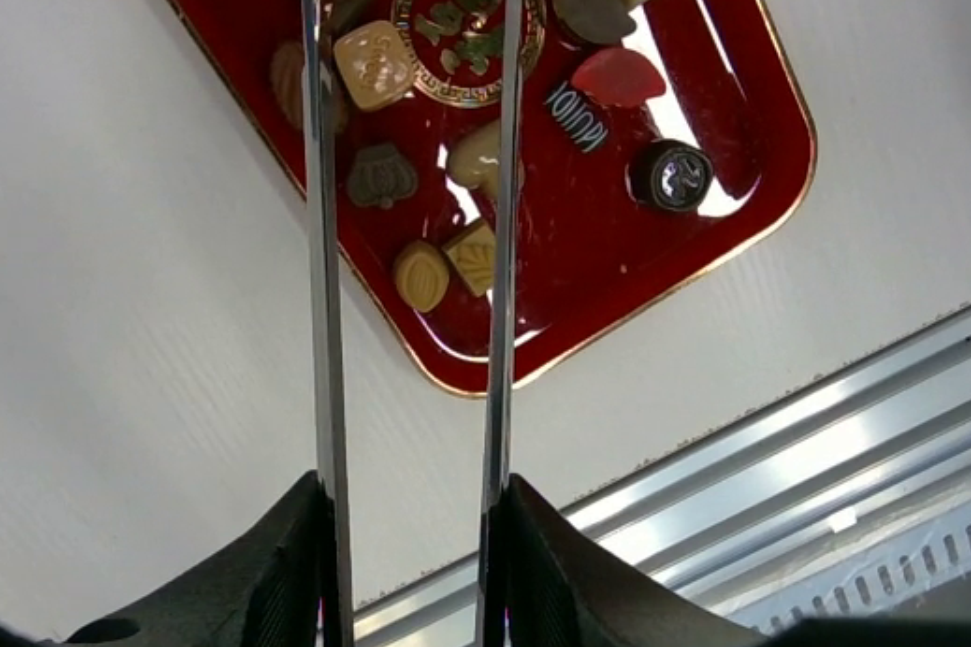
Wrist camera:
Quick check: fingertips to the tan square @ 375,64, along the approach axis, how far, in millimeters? 168
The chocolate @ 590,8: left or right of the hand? right
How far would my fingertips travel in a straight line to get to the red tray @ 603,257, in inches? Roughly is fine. 7
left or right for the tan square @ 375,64 left
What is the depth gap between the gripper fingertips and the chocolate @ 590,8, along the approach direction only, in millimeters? 179
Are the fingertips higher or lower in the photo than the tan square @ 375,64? lower
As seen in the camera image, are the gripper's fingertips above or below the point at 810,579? above
